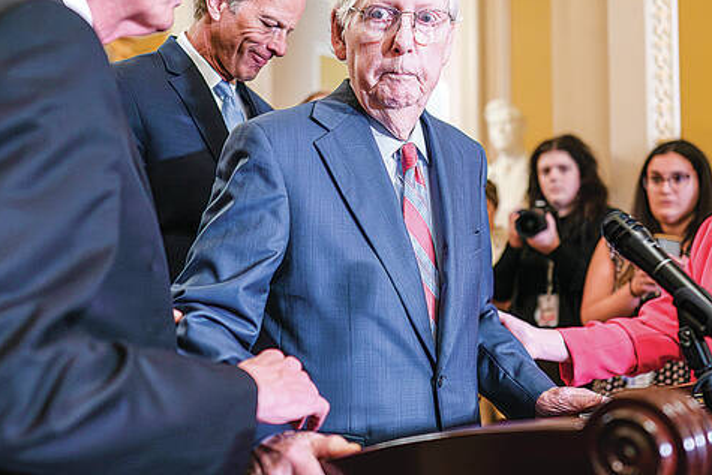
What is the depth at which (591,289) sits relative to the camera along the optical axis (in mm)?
3486

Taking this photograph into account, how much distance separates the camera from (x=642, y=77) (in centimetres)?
426

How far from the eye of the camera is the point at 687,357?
121cm

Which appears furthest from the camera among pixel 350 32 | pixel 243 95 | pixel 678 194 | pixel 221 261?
pixel 678 194

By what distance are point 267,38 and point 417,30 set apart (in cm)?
86

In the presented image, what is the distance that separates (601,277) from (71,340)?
2.81 metres

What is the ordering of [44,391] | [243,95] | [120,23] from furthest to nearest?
[243,95] → [120,23] → [44,391]

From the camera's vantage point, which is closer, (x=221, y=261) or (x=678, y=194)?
(x=221, y=261)

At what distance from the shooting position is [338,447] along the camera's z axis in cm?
106

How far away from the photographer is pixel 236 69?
7.89 ft

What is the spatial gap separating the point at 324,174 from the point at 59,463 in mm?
760

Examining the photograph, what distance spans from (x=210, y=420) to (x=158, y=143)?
1.33 m

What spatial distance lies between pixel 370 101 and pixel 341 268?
325 mm

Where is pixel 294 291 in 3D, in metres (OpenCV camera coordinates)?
(-0.09, 0.08, 1.50)

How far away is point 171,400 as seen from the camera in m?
0.94

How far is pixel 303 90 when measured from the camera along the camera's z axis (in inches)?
385

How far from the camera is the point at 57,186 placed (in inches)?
35.1

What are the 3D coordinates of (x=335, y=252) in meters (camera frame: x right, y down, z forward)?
(-0.03, 0.02, 1.51)

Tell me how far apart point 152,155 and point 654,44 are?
281cm

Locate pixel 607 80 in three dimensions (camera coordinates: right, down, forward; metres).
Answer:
(1.19, -0.74, 4.49)

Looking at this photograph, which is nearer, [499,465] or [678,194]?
[499,465]

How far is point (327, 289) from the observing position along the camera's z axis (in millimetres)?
1501

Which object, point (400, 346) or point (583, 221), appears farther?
point (583, 221)
